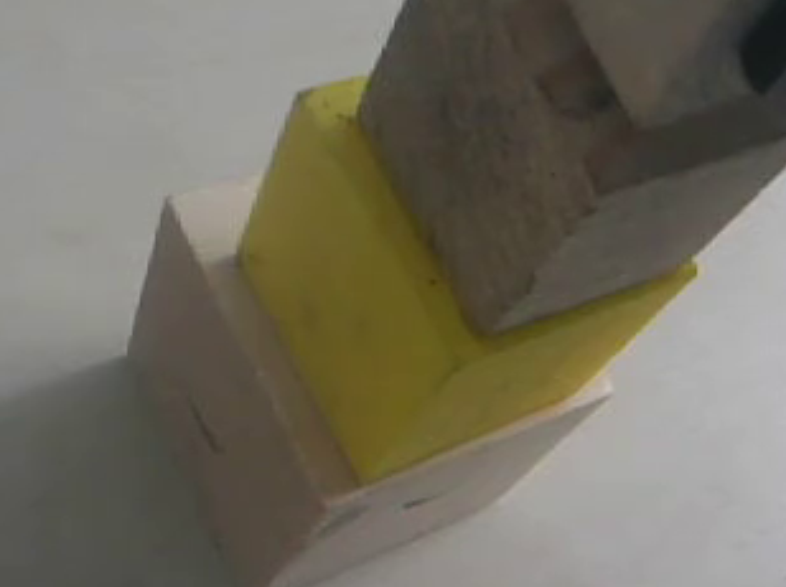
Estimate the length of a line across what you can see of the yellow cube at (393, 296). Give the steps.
Physical span ≈ 7.9 cm
Opposite edges: (250, 216), (569, 395)
Span in pixels = √((569 − 250)² + (395 − 216)²) = 366 px
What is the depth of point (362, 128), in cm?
22.6
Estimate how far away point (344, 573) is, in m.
0.339
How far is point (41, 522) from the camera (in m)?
0.314
